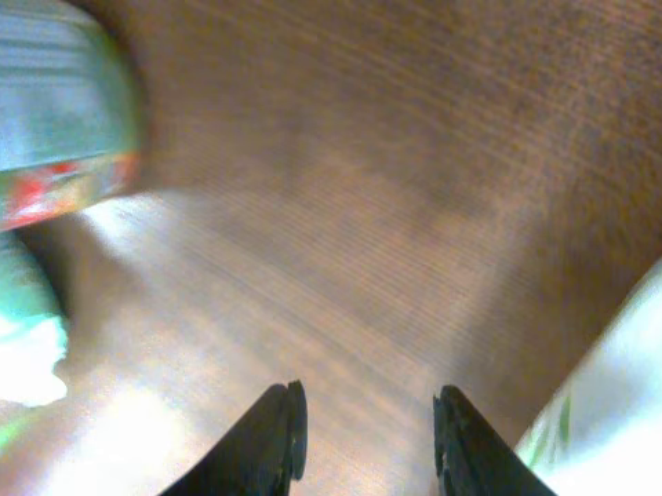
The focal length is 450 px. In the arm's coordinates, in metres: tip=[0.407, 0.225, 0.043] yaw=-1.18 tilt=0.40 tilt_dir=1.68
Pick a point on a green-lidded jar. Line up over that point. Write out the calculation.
Green-lidded jar: at (32, 119)
Where the gripper would land: (413, 319)
Offset right in the image ≈ -0.090 m
Offset up in the image ≈ 0.058 m
Image right, in the arm's axes = (cos(yaw), sin(yaw)) = (cos(-1.18), sin(-1.18)) = (0.381, -0.925)
Image up, in the arm's axes = (-sin(yaw), cos(yaw)) = (0.925, 0.381)
Move = offset right × image right + offset up × image up = -0.090 × (0.381, -0.925) + 0.058 × (0.925, 0.381) = (0.019, 0.105) m
Target = tip + move = (0.407, 0.225) + (0.019, 0.105) = (0.426, 0.330) m
Length of the move = √(0.019² + 0.105²) = 0.107 m
Lined up before the move (within 0.02 m)? 0.107 ≥ 0.02, so no
